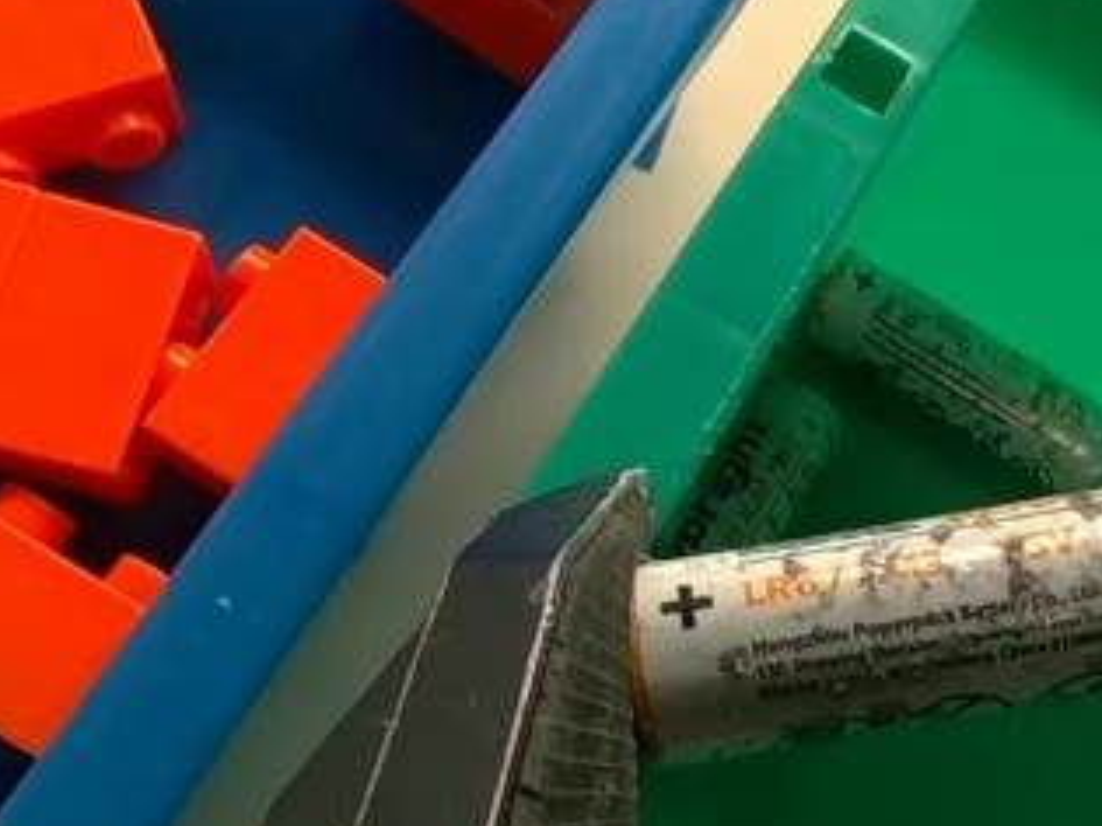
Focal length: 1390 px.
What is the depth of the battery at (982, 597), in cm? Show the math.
Real span ~ 1.3 cm
Endpoints: (969, 513), (1000, 703)
Span in the image = sqrt((1000 - 969)**2 + (703 - 513)**2) = 193 px
Distance = focal length * real span / span in the image = 1390 * 1.3 / 193 = 9.4 cm
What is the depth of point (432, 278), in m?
0.119
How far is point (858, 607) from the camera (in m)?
0.095
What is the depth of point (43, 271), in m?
0.148
